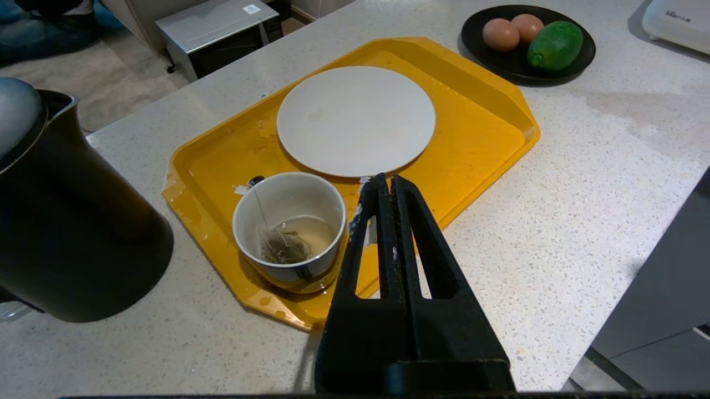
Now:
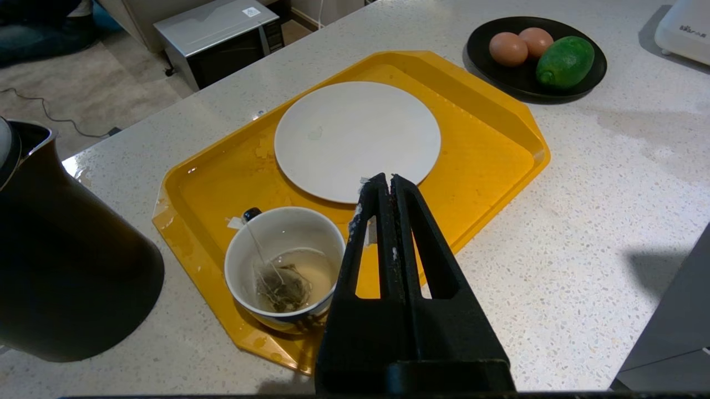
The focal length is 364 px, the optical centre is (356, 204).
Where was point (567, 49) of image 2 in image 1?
[556, 33]
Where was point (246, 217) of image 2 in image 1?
[251, 184]
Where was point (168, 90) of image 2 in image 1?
[170, 86]
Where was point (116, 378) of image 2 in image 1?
[130, 336]
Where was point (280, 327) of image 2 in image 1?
[284, 285]
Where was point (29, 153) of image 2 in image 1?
[54, 115]
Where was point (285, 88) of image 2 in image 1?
[286, 74]
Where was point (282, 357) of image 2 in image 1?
[285, 315]
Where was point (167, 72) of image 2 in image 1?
[169, 69]
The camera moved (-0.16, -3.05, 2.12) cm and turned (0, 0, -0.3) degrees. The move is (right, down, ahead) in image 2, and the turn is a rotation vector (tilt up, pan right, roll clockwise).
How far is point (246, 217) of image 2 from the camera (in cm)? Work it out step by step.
Match in image 1: (251, 184)
Lens distortion: small
With the camera's turn undone = (251, 184) rotated by (0, 0, 0.3) degrees = (251, 183)
Shift in y = 183 − 217 = -34 px
Pixels from centre = 183 − 204 = -21 px
Depth = (focal length × move down − pixels from centre × move ahead) / shift = (364 × (-3.05) − (-21) × 2.12) / (-34) = (-1110.2 − (-44.52)) / (-34) = -1065.68 / (-34) = 31.3 cm
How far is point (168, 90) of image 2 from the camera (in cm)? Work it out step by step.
Match in image 1: (170, 86)
Lens distortion: small
With the camera's turn undone = (170, 86) rotated by (0, 0, 0.3) degrees = (171, 85)
Shift in y = 85 − 90 = -5 px, too small to triangulate
Depth ≈ 182.8 cm
